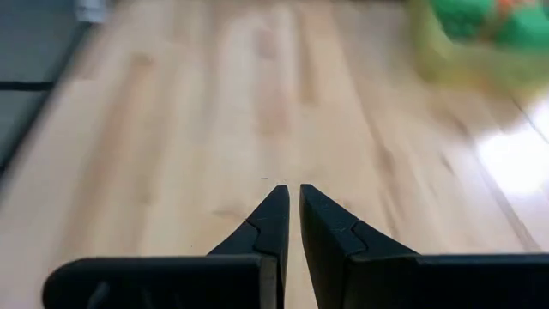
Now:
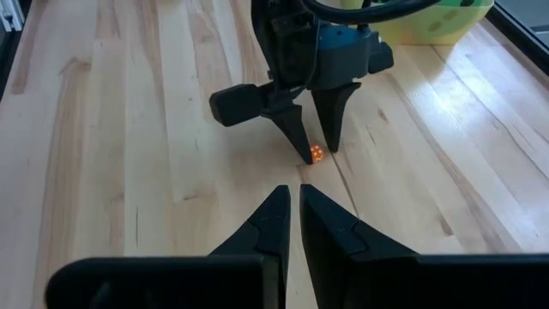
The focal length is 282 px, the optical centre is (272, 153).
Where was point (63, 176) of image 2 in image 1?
[100, 167]
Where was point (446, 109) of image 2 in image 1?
[523, 166]
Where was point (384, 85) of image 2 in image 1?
[451, 130]
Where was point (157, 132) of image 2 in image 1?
[199, 139]
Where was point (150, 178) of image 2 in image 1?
[184, 186]
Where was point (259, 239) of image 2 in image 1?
on the gripper
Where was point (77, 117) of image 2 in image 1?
[126, 111]
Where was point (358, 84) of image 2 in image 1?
moved
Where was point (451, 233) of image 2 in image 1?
out of view
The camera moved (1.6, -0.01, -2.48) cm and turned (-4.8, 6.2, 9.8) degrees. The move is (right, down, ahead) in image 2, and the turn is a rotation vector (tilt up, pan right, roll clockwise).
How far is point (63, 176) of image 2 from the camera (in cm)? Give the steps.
In image 1: (100, 167)
Lens distortion: small
With the camera's turn undone = (100, 167) rotated by (4.8, -6.2, -9.8) degrees = (60, 177)
Disparity in x = 60 − 63 = -3 px, too small to triangulate
Depth ≈ 28.6 cm
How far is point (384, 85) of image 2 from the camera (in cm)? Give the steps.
In image 1: (451, 130)
Lens distortion: small
With the camera's turn undone = (451, 130) rotated by (4.8, -6.2, -9.8) degrees = (405, 82)
Disparity in x = 405 − 384 = 21 px
Pixels from centre = 405 − 272 = 133 px
Depth = (focal length × move right − pixels from centre × move ahead) ÷ disparity = (282 × 1.6 − 133 × (-2.48)) ÷ 21 = (451.2 − (-329.84)) ÷ 21 = 781.04 ÷ 21 = 37.2 cm
